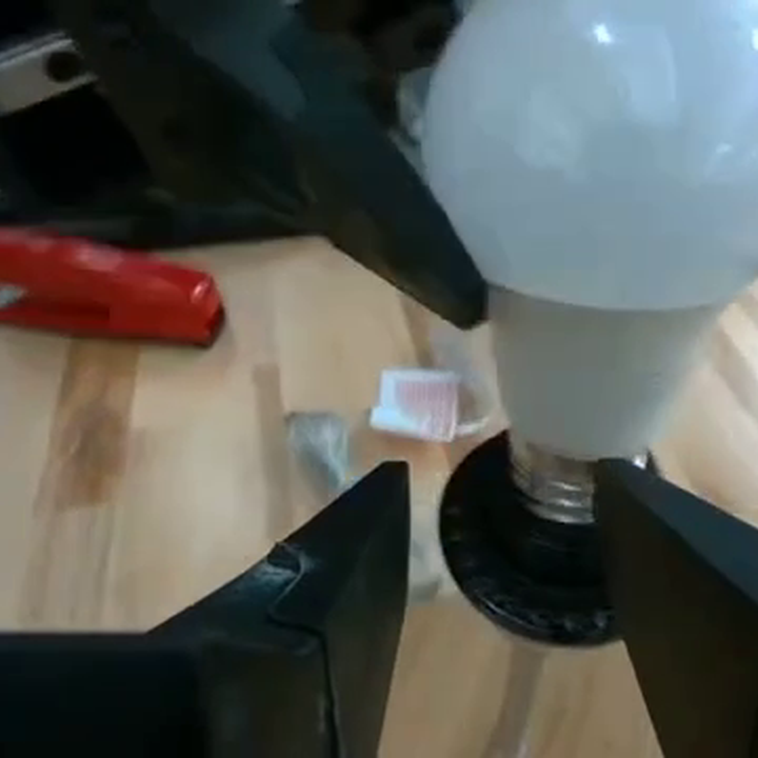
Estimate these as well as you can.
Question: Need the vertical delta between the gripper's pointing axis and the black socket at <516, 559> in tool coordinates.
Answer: 3.1 cm down.

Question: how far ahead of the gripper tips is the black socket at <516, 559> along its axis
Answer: 2.4 cm.

